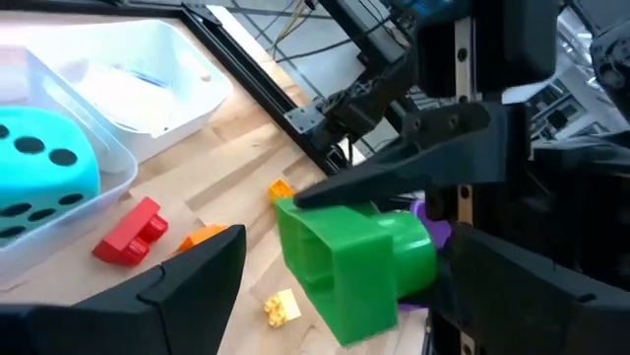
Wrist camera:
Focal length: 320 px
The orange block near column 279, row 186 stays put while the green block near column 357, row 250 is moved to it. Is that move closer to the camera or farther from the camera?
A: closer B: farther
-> B
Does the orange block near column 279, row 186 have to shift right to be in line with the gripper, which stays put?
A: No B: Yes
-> B
